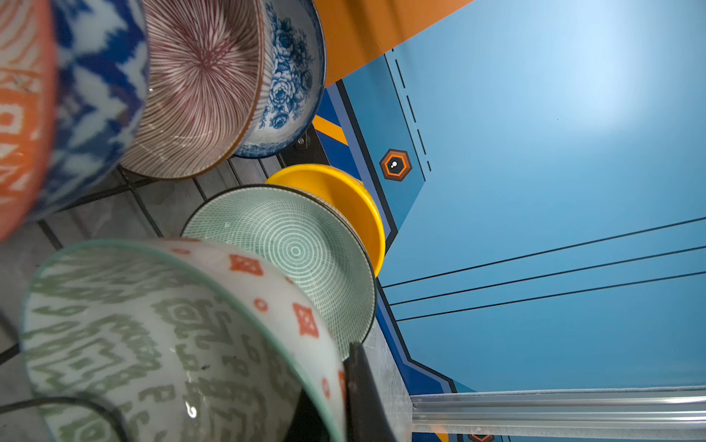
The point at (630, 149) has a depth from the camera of 290 mm.
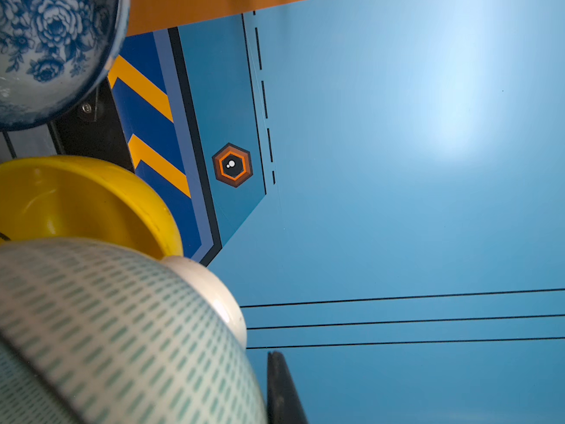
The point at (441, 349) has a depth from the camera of 422 mm.
